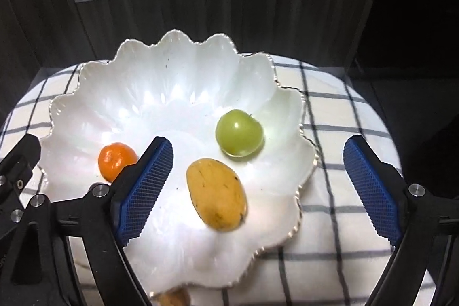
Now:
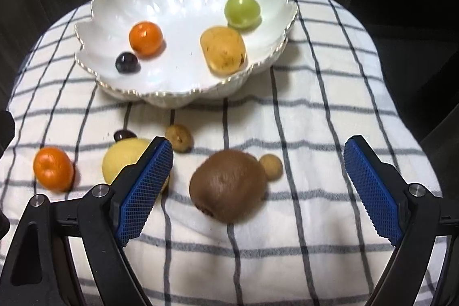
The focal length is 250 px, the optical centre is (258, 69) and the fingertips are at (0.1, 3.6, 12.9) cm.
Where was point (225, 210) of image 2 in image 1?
out of view
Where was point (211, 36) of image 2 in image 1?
[200, 186]
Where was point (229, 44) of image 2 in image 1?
[224, 202]
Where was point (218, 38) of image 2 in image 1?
[209, 192]
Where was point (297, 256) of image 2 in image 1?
out of view
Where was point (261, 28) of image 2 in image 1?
[265, 155]
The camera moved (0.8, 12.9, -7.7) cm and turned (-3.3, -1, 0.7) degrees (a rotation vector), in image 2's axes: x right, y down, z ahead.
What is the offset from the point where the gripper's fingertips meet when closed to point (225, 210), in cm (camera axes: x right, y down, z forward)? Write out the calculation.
Same point in image 1: out of view, so can't triangulate
Estimated depth ≈ 16.1 cm
Right of the camera ≈ -2.4 cm
Down from the camera ≈ 10.3 cm
Offset = (right, down, depth) − fingertips = (-2.4, 10.3, 16.1) − (0.1, 3.6, 12.9) = (-2.5, 6.7, 3.2) cm
Would the fingertips close on that exact spot? no
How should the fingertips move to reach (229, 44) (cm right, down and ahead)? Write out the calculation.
Same point in image 1: (224, 202)
Lens distortion: too large to triangulate
Estimated depth ≈ 27.0 cm
Right of the camera = (x − centre x) × depth / focal length = (229 − 258) × 27.0 / 250 = -3.1 cm
Down from the camera = (y − centre y) × depth / focal length = (44 − 69) × 27.0 / 250 = -2.7 cm
Offset = (right, down, depth) − fingertips = (-3.1, -2.7, 27.0) − (0.1, 3.6, 12.9) = (-3.2, -6.3, 14.1) cm
Would the fingertips close on that exact spot? no
